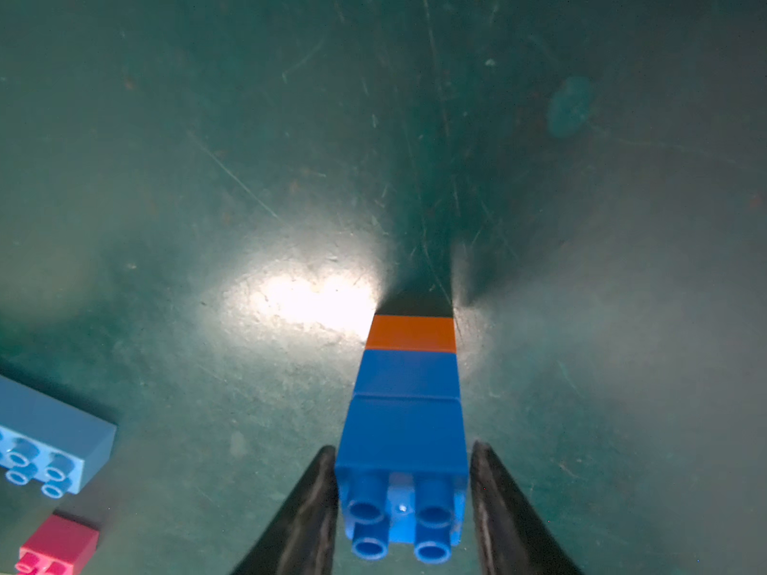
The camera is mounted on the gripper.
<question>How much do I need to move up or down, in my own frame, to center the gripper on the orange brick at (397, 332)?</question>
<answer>2.2 cm up</answer>
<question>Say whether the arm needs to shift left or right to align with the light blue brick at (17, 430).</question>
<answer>Left</answer>
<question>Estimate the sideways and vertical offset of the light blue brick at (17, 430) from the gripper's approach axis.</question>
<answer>17.9 cm left / 3.8 cm down</answer>
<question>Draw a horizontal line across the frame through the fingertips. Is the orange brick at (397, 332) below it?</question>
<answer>No</answer>
